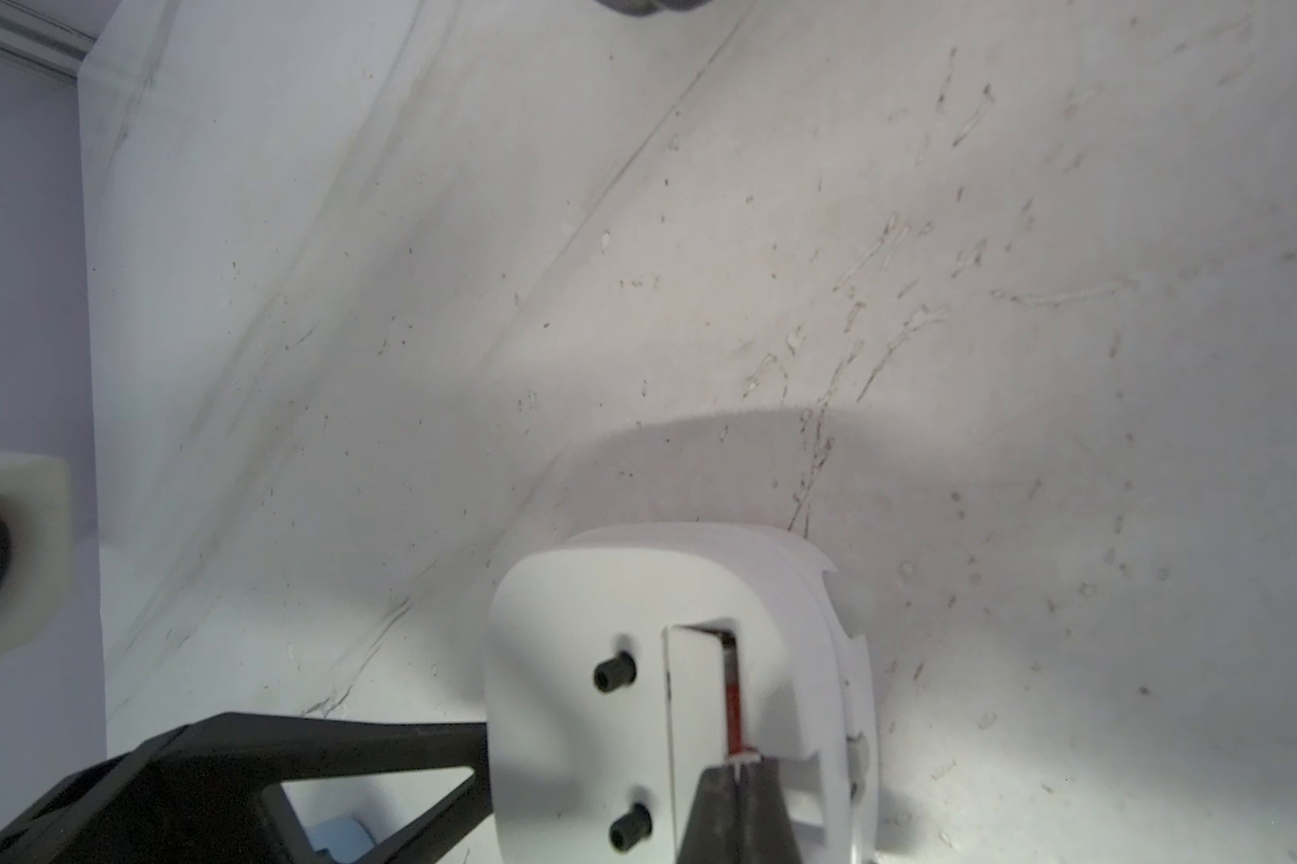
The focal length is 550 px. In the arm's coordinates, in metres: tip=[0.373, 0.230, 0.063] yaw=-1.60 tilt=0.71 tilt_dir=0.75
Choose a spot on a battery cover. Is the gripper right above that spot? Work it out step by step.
Battery cover: at (696, 700)
Where the gripper would land: (833, 709)
Error right in the image ≈ -0.012 m
Error up in the image ≈ 0.012 m
Image right, in the arm's axes = (cos(yaw), sin(yaw)) = (cos(-1.60), sin(-1.60)) = (-0.029, -1.000)
Image up, in the arm's axes = (-sin(yaw), cos(yaw)) = (1.000, -0.029)
Move = error right × image right + error up × image up = -0.012 × (-0.029, -1.000) + 0.012 × (1.000, -0.029) = (0.012, 0.012) m
Goal = tip + move = (0.373, 0.230) + (0.012, 0.012) = (0.385, 0.242) m
Distance to move = √(0.012² + 0.012²) = 0.017 m
Lined up (within 0.02 m)? 0.017 < 0.02, so yes
